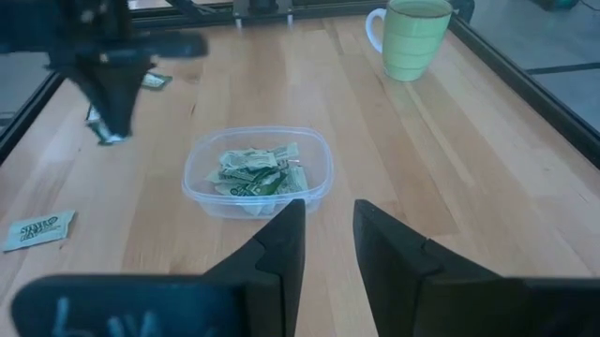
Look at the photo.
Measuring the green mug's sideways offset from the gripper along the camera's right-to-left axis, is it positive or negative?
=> negative
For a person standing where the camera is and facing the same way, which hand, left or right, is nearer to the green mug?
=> right
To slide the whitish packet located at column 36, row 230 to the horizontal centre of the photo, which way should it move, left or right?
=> right
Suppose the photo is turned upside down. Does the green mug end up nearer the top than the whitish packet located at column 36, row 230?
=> no
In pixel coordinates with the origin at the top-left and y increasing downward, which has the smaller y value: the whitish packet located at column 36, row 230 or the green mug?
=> the green mug
